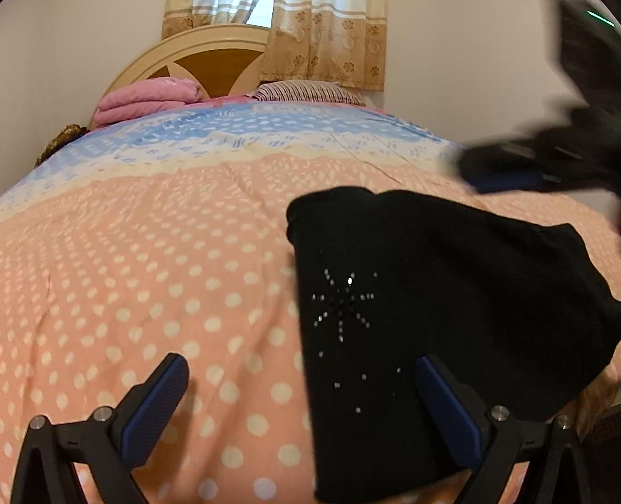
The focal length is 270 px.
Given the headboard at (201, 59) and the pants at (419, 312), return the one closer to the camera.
The pants.
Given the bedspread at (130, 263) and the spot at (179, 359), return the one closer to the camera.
The spot at (179, 359).
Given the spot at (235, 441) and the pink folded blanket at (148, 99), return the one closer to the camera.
The spot at (235, 441).
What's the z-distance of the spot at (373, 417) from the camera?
9.9 cm.
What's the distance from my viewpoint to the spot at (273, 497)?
7.6 cm.
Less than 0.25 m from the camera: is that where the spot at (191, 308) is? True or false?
True.
